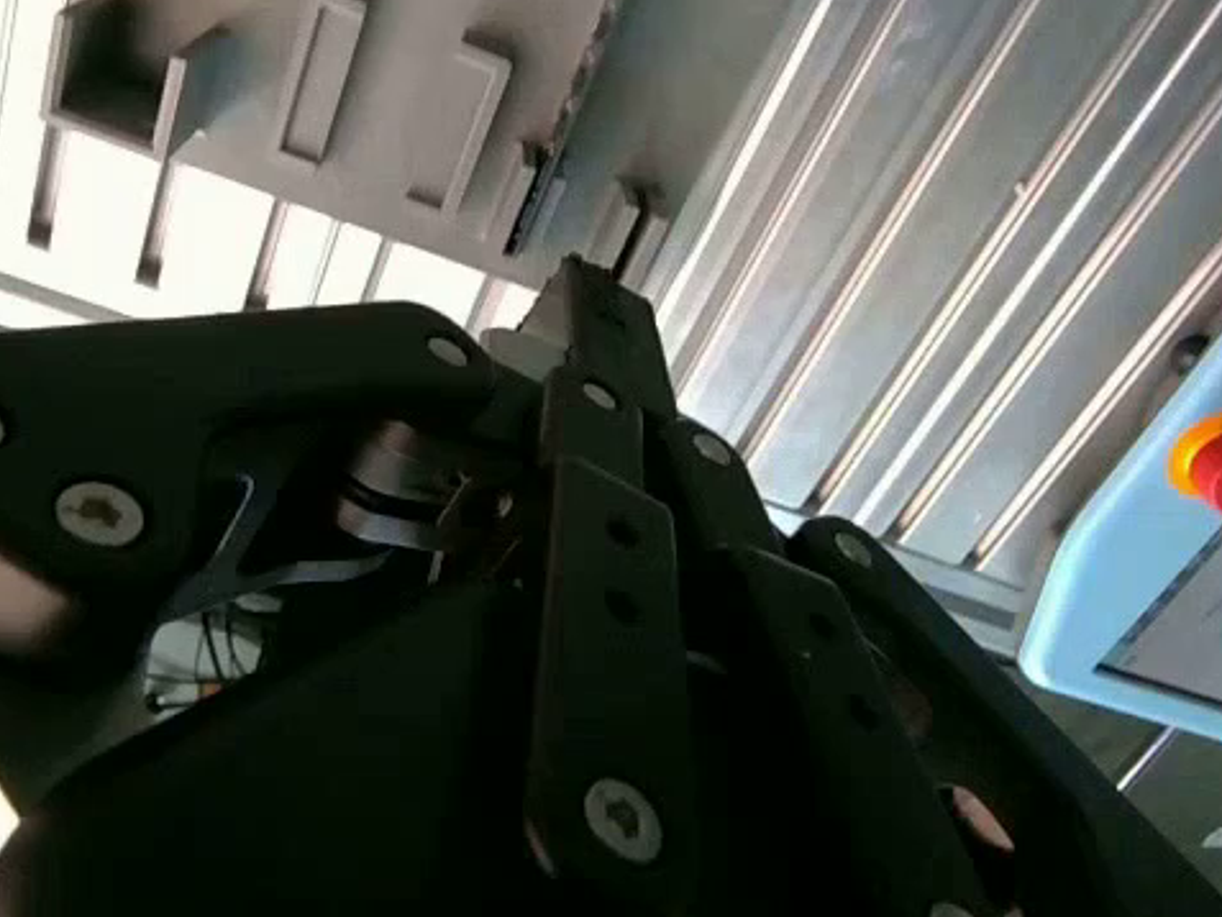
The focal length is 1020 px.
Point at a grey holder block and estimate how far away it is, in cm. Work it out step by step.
Location: (103, 93)
Endpoints: (53, 49), (225, 99)
Apparent size = √((225 - 53)² + (99 - 49)²) = 179 px
Actual size ≈ 5.4 cm
Distance = focal length × actual size / apparent size = 1020 × 5.4 / 179 = 30.8 cm
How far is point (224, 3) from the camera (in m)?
0.318
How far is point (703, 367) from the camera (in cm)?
39.0
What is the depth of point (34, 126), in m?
0.344
